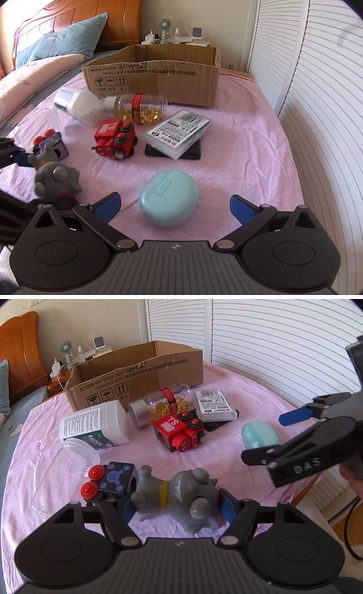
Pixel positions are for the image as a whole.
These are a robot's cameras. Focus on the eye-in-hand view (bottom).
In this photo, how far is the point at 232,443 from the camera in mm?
212

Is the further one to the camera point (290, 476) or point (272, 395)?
point (272, 395)

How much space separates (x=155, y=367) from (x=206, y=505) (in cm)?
23.3

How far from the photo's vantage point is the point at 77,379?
334 mm

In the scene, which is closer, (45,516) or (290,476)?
(290,476)

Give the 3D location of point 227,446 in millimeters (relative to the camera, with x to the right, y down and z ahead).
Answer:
(61, -6, 209)

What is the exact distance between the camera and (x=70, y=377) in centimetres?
27.1

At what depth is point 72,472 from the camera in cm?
19.3

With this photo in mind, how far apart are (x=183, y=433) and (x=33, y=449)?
0.283 metres

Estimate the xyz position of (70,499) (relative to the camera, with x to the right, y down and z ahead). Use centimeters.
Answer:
(-13.0, 5.7, 16.6)

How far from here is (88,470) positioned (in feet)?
0.544

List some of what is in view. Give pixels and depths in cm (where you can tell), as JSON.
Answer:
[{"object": "white medical bottle", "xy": [95, 426], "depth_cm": 16.9}, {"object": "open cardboard box", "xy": [136, 374], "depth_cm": 24.5}, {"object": "empty clear jar", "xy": [66, 471]}, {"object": "capsule jar", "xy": [163, 403], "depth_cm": 22.8}, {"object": "grey rubber dog toy", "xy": [181, 498], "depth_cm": 11.7}, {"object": "red toy train", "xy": [179, 433], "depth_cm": 19.6}]

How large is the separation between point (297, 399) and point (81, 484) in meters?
0.590

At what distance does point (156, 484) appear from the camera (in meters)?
0.126

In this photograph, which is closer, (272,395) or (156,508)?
(156,508)

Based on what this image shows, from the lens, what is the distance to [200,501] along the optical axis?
11.4 cm

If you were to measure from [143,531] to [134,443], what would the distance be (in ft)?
0.394

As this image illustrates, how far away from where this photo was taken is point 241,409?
270mm
